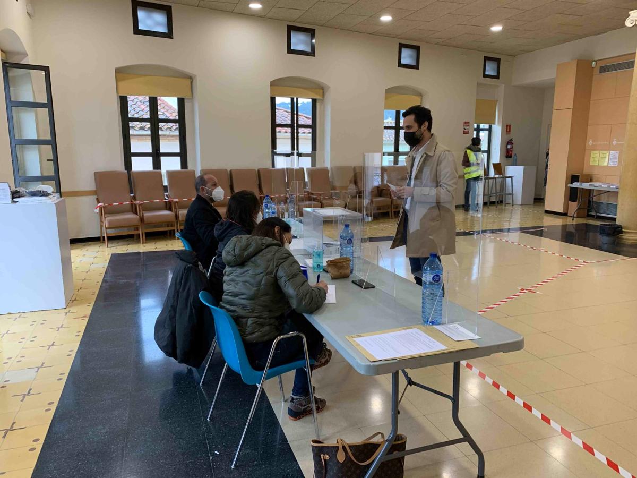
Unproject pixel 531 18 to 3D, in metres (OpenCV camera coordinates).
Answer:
(3.83, -3.95, 8.25)

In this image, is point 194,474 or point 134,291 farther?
point 134,291

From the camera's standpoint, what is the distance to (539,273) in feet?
17.9

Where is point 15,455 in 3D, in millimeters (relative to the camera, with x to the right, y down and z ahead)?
(-1439, 1030, 2184)

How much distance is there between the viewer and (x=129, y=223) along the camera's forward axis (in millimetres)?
6973

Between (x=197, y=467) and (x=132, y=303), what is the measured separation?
263 centimetres

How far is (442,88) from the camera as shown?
1036 cm

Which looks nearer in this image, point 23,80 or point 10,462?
point 10,462

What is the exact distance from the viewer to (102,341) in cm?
352

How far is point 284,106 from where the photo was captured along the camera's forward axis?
9359 mm

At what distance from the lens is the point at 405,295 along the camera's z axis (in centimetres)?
233

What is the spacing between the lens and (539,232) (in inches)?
322

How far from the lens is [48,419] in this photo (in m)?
2.49

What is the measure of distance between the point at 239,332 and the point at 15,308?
3044 millimetres

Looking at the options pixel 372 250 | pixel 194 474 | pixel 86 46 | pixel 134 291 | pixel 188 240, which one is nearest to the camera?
pixel 194 474

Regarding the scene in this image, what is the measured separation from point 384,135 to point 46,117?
704 centimetres

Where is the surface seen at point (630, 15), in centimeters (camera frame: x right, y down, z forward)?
(474, -339, 697)

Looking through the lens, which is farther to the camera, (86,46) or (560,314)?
(86,46)

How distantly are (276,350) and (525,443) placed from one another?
1317 millimetres

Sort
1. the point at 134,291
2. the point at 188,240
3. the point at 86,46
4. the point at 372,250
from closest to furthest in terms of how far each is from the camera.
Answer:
the point at 372,250 → the point at 188,240 → the point at 134,291 → the point at 86,46

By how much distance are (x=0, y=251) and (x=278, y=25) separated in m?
6.30

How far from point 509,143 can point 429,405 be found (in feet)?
35.5

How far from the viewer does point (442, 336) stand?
1.82 m
